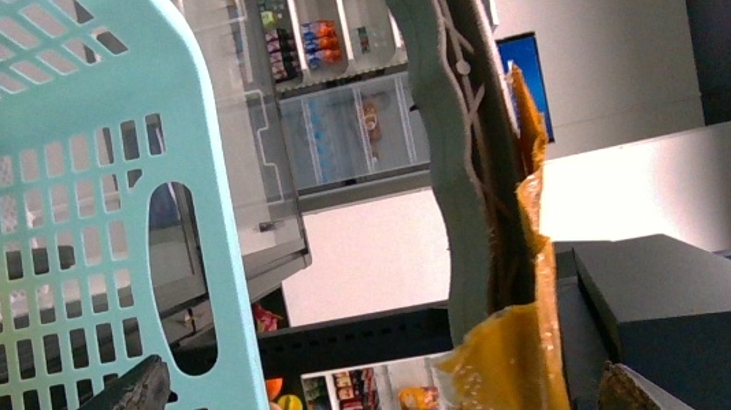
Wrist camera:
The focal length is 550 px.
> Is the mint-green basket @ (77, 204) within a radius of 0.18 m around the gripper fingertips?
No.
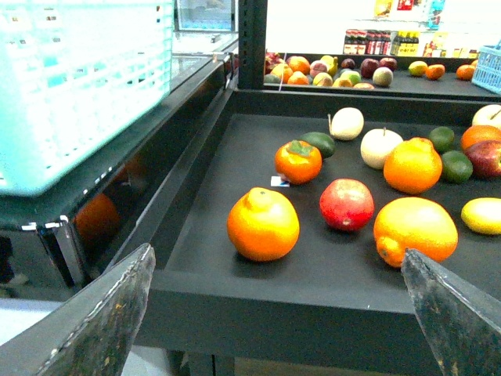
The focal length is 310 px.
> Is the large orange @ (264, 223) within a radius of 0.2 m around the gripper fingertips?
No.
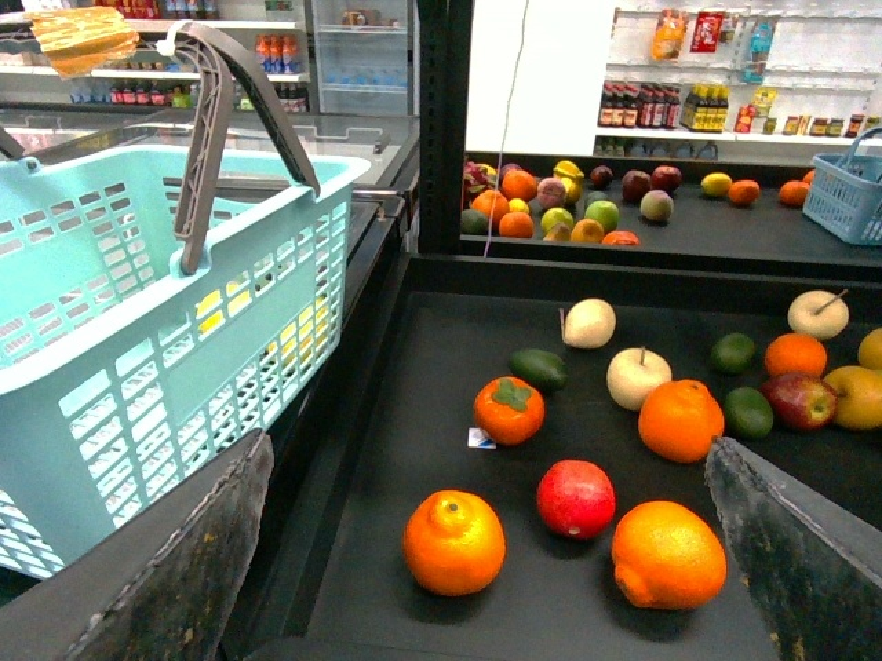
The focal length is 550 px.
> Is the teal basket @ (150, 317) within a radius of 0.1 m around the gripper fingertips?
No.
